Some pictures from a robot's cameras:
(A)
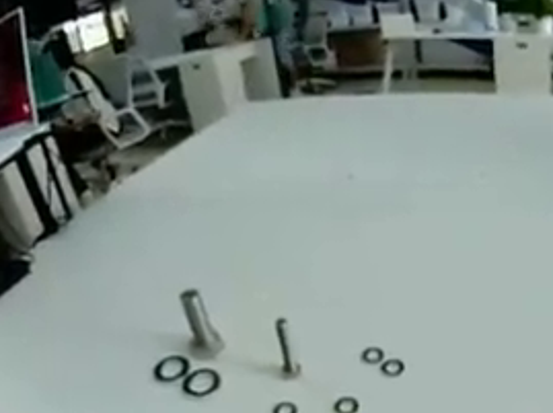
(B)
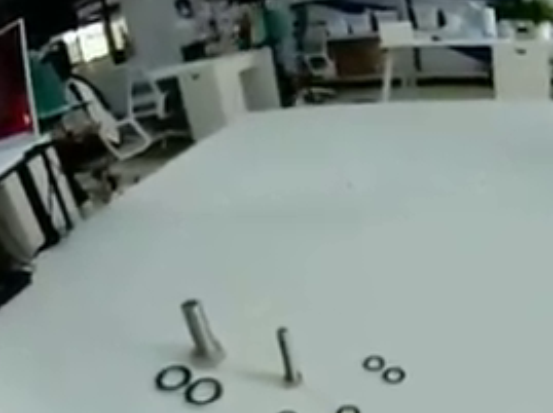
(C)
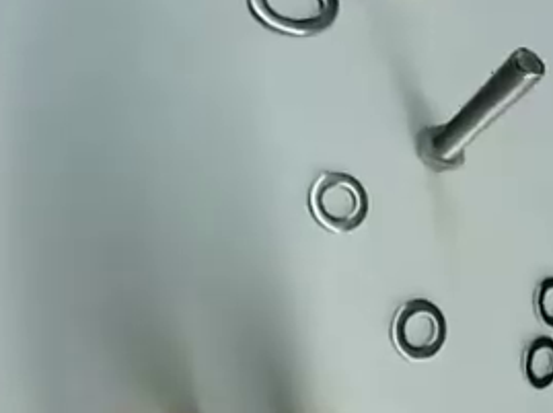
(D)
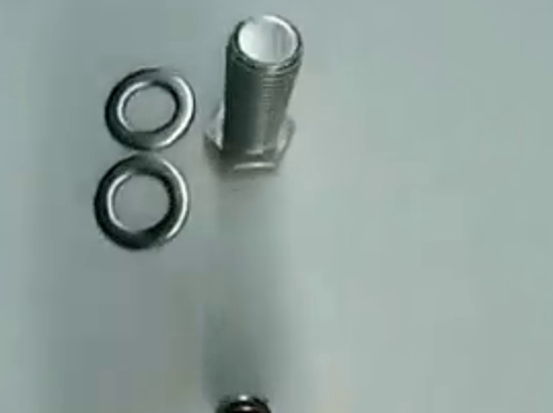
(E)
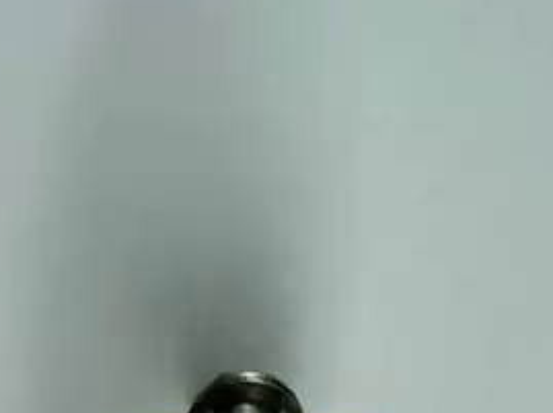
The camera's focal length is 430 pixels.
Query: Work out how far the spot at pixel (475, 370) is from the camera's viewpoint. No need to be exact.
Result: 150 mm
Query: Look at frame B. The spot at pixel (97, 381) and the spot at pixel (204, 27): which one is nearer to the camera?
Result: The spot at pixel (97, 381)
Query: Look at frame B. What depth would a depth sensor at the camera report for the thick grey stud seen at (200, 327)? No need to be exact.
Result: 375 mm
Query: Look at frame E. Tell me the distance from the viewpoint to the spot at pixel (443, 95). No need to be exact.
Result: 169 mm
